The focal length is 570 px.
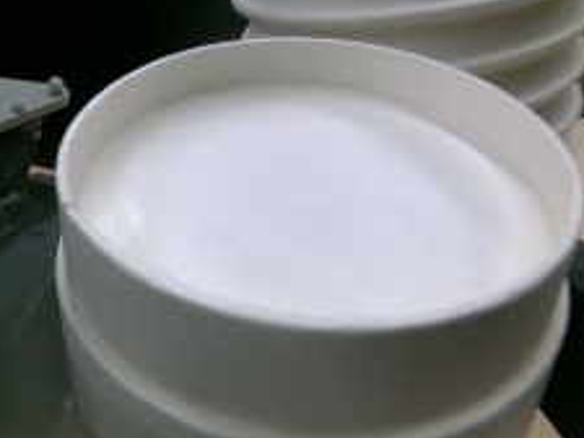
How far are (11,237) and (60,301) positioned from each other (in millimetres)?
166

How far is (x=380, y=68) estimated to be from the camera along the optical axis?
0.092m

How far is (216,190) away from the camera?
0.076 meters

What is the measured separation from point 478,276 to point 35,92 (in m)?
0.185

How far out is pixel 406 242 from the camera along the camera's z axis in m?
0.071

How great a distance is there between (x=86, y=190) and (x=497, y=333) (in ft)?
0.169

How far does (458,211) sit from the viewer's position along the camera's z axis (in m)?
0.076

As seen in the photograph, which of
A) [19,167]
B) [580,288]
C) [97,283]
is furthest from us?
[19,167]

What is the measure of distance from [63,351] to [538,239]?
6.5 cm

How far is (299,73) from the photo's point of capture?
0.094m

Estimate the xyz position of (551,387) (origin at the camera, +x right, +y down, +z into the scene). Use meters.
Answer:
(0.039, 0.025, 0.089)

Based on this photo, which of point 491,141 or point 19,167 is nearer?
point 491,141

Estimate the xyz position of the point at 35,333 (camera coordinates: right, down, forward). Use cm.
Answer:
(-3.3, 1.5, 7.0)

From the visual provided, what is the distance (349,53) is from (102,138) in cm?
4.2

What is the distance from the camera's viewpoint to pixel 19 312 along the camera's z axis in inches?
2.67

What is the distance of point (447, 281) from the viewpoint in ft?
0.220

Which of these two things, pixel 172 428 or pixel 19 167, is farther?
pixel 19 167

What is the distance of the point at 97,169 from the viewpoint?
0.246ft

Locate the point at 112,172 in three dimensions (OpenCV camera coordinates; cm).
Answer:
(-2.5, -0.6, 7.6)

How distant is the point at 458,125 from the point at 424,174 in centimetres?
1.3

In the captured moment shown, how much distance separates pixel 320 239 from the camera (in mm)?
70

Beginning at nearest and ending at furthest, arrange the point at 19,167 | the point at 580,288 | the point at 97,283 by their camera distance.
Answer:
the point at 97,283
the point at 580,288
the point at 19,167
